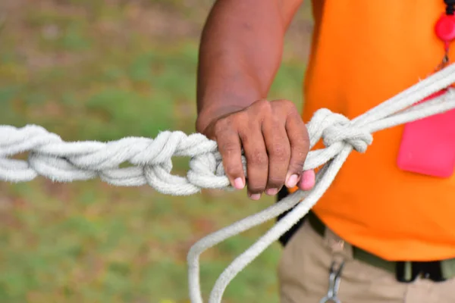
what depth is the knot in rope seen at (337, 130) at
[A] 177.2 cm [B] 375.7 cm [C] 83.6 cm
[C]
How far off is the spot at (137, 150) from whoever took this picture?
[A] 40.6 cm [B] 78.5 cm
[B]
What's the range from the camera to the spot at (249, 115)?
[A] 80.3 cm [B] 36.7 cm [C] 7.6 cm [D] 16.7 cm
[A]
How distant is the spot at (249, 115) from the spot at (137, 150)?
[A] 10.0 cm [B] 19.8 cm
[A]
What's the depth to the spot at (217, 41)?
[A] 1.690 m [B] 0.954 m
[B]
